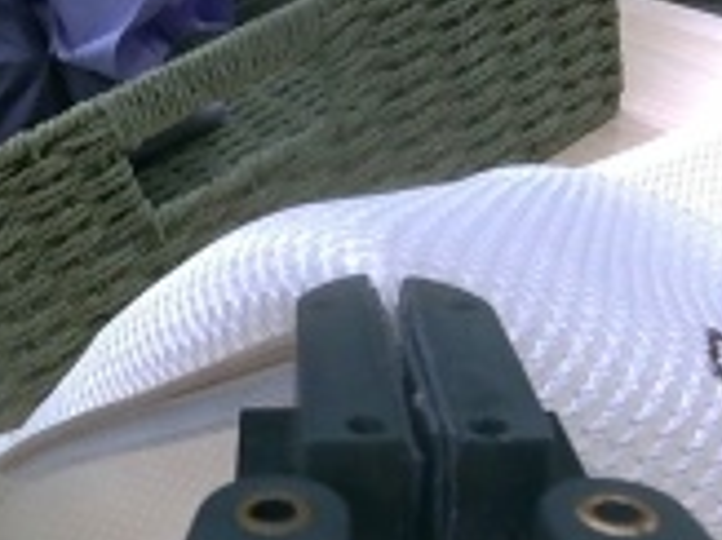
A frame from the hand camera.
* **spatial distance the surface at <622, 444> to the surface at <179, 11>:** 33 centimetres
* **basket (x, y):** <245, 192>
